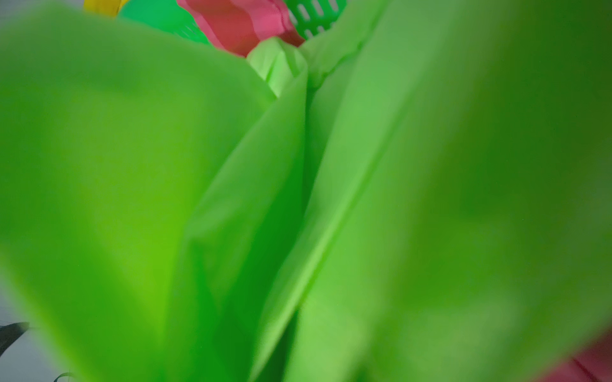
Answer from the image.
- need distance pixel (350, 367) to pixel (282, 351)
(in mm)
- 22 mm
- Looking at this photo, what's the depth of pixel (258, 359)? (in mm)
- 70 mm
- Say the depth of pixel (320, 347). (in mm)
- 68 mm
- Are the camera and pixel (332, 356) less than 30 mm apart? Return a boolean.
- false
- How far do you reckon pixel (258, 359) is from pixel (320, 347)? (in mm)
- 21 mm
- Tell me the distance between the camera and pixel (282, 351). (in mm)
- 70 mm
- Pixel (350, 367) is how far from the camera? (in mm)
- 66 mm
